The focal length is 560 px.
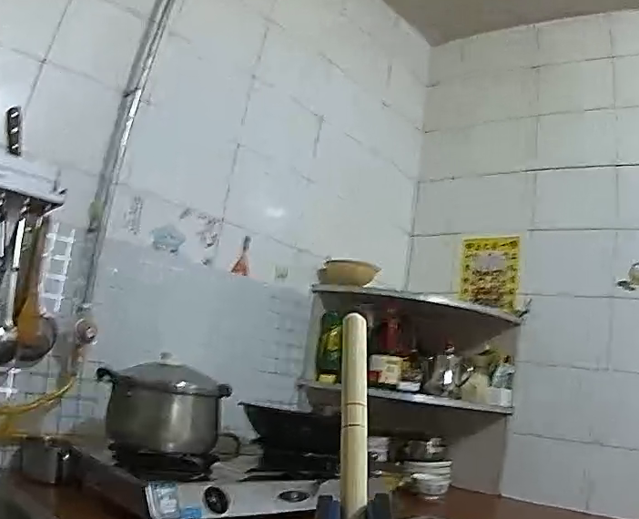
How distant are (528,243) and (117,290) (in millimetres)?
1407

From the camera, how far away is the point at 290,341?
71.04 inches

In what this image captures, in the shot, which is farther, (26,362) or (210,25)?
(210,25)

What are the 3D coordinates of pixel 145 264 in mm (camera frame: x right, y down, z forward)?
(-453, 1, 1426)

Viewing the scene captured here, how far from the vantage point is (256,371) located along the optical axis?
5.536ft

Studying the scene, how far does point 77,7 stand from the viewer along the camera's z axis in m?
1.293

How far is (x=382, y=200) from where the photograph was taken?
2202 millimetres

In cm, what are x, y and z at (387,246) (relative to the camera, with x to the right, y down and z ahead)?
(26.5, -5.5, 221.4)

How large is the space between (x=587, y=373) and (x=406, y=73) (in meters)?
1.468

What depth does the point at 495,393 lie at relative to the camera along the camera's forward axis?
5.809 ft

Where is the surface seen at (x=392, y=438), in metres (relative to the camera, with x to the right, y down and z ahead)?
(0.255, 0.618, 1.876)

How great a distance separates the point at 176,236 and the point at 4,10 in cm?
78.7

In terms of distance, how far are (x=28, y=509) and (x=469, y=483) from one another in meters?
1.509

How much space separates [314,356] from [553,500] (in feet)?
3.096

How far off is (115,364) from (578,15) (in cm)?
218.4

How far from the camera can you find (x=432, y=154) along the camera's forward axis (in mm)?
2371

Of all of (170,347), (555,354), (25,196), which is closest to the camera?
(25,196)

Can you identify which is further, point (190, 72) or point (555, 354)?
point (555, 354)

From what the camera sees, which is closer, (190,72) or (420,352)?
(190,72)

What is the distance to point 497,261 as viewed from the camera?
6.643 ft

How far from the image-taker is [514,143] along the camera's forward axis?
6.951 ft

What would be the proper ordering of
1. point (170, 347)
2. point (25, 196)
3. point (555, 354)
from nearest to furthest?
point (25, 196) < point (170, 347) < point (555, 354)

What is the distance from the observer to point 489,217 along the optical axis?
2103mm
